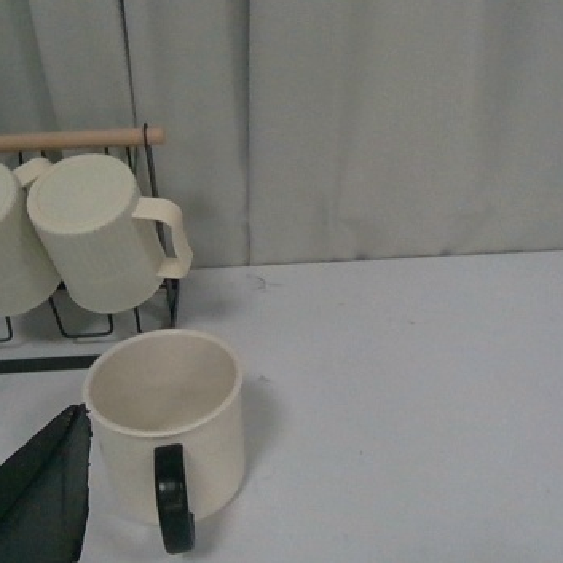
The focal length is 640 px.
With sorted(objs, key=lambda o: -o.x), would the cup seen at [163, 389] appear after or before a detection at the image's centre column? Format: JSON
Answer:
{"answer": "after"}
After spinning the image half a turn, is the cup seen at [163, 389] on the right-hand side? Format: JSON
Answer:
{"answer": "yes"}
